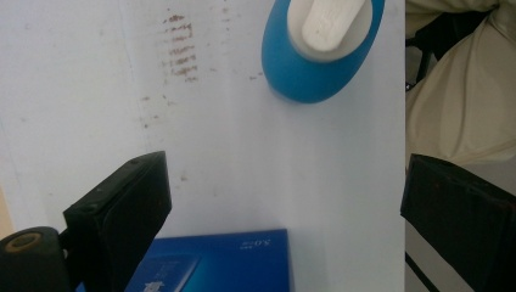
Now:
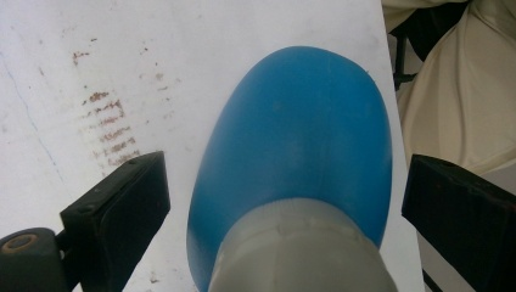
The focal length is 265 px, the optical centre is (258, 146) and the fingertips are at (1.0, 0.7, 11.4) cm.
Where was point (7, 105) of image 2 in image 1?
[108, 14]
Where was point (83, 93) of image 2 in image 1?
[165, 13]
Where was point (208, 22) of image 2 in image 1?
out of view
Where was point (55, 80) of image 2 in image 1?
[147, 1]
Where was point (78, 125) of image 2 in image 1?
[156, 39]
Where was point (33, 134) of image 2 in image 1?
[121, 40]
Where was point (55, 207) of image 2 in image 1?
[122, 101]
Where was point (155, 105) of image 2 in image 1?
[217, 32]
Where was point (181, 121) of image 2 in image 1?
[234, 48]
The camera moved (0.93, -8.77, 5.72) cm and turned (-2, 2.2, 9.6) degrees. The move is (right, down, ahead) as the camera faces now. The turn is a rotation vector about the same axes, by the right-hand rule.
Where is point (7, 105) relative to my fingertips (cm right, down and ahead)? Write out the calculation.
In image 1: (108, 14)
Lens distortion: small
Without the rotation = (108, 14) rotated by (2, -2.2, -9.6) degrees = (70, 28)
Disparity in y = 28 − 105 = -77 px
Pixels from centre = 28 − 146 = -118 px
Depth = (focal length × move down − pixels from centre × move ahead) / disparity = (265 × (-8.77) − (-118) × 5.72) / (-77) = (-2324.05 − (-674.96)) / (-77) = -1649.09 / (-77) = 21.4 cm
Right of the camera ≈ -20.4 cm
Down from the camera ≈ -3.4 cm
Offset = (right, down, depth) − fingertips = (-20.4, -3.4, 21.4) − (1.0, 0.7, 11.4) = (-21.4, -4.1, 10.0) cm
Between the fingers? no
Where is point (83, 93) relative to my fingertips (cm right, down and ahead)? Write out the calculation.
In image 1: (165, 13)
Lens distortion: small
Without the rotation = (165, 13) rotated by (2, -2.2, -9.6) degrees = (129, 18)
Disparity in y = 18 − 93 = -75 px
Pixels from centre = 18 − 146 = -128 px
Depth = (focal length × move down − pixels from centre × move ahead) / disparity = (265 × (-8.77) − (-128) × 5.72) / (-75) = (-2324.05 − (-732.16)) / (-75) = -1591.89 / (-75) = 21.2 cm
Right of the camera = (x − centre x) × depth / focal length = (83 − 258) × 21.2 / 265 = -14.0 cm
Down from the camera = (y − centre y) × depth / focal length = (93 − 146) × 21.2 / 265 = -4.2 cm
Offset = (right, down, depth) − fingertips = (-14.0, -4.2, 21.2) − (1.0, 0.7, 11.4) = (-15.0, -4.9, 9.8) cm
Between the fingers? no
